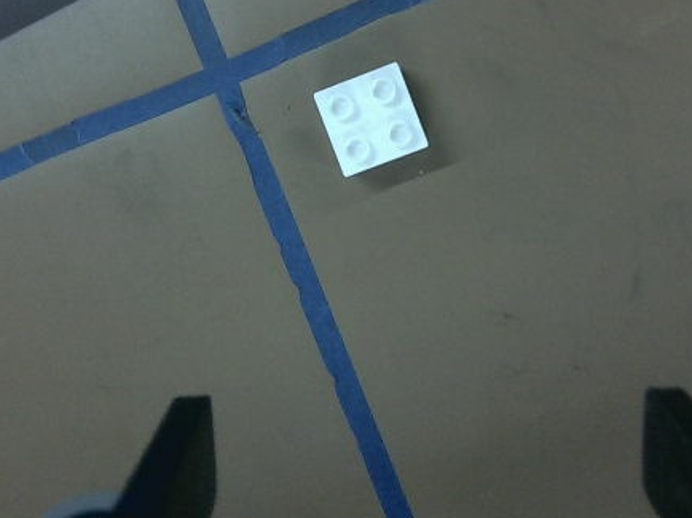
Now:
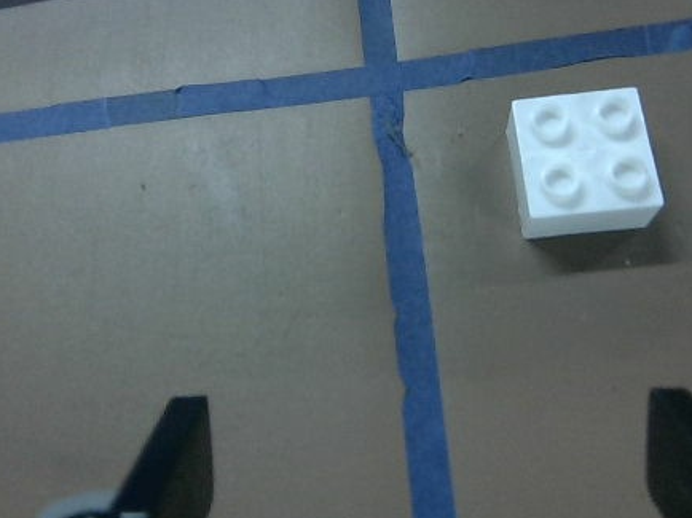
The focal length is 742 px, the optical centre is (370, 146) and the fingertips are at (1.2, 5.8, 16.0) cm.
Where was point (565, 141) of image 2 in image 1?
[355, 116]
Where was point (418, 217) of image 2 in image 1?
[276, 176]
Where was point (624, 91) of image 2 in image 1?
[388, 67]
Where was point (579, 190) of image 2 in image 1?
[371, 150]
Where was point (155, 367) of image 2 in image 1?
[140, 329]
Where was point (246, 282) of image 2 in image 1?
[177, 253]
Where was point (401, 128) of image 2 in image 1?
[245, 112]
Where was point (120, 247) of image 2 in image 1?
[80, 253]
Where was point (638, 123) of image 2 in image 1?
[401, 91]
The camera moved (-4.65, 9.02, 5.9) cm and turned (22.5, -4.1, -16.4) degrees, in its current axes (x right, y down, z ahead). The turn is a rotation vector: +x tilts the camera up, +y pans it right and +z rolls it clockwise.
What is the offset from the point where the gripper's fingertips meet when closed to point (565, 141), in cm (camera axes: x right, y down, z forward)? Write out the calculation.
In image 1: (355, 116)
Lens distortion: small
With the camera's turn undone = (355, 116) rotated by (-22.5, 4.1, 16.4) degrees = (375, 419)
Shift in y = 419 − 141 = 278 px
Pixels from centre = 419 − 146 = 273 px
Depth = (focal length × move down − pixels from centre × move ahead) / shift = (742 × 9.02 − 273 × 5.9) / 278 = (6692.84 − 1610.7) / 278 = 5082.14 / 278 = 18.3 cm
Right of the camera = (x − centre x) × depth / focal length = (565 − 370) × 18.3 / 742 = 4.8 cm
Down from the camera = (y − centre y) × depth / focal length = (141 − 146) × 18.3 / 742 = -0.1 cm
Offset = (right, down, depth) − fingertips = (4.8, -0.1, 18.3) − (1.2, 5.8, 16.0) = (3.6, -5.9, 2.3) cm
Would closing now pinch that exact spot? no
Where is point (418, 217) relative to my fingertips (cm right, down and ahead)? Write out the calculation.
In image 1: (276, 176)
Lens distortion: small
With the camera's turn undone = (276, 176) rotated by (-22.5, 4.1, 16.4) degrees = (274, 459)
Shift in y = 459 − 217 = 242 px
Pixels from centre = 459 − 146 = 313 px
Depth = (focal length × move down − pixels from centre × move ahead) / shift = (742 × 9.02 − 313 × 5.9) / 242 = (6692.84 − 1846.7) / 242 = 4846.14 / 242 = 20.0 cm
Right of the camera = (x − centre x) × depth / focal length = (418 − 370) × 20.0 / 742 = 1.3 cm
Down from the camera = (y − centre y) × depth / focal length = (217 − 146) × 20.0 / 742 = 1.9 cm
Offset = (right, down, depth) − fingertips = (1.3, 1.9, 20.0) − (1.2, 5.8, 16.0) = (0.1, -3.9, 4.0) cm
Would closing now pinch that exact spot? no
